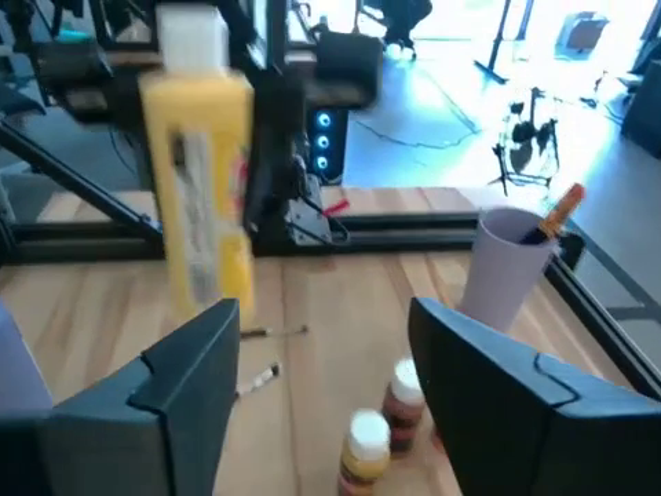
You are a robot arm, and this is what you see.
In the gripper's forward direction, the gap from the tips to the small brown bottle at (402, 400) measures 18.4 centimetres.
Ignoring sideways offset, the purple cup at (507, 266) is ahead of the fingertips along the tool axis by 31.4 centimetres.
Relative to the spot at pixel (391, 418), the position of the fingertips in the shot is higher.
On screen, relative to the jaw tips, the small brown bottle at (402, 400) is lower.
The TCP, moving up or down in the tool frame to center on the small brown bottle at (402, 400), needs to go 17.8 centimetres down.
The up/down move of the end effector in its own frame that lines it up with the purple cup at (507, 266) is 12.3 centimetres down.
